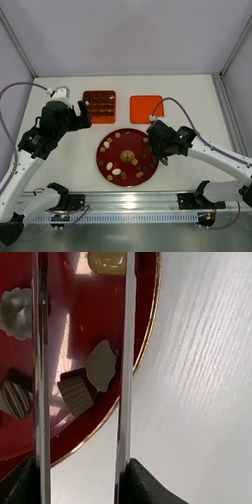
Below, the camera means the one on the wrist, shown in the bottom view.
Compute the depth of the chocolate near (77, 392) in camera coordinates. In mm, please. It's roughly 242 millimetres from the lens.
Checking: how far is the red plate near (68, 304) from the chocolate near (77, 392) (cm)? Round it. approx 6 centimetres
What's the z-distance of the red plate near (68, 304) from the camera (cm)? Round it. Roughly 23 centimetres.
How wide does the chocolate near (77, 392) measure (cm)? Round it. Close to 2 centimetres.
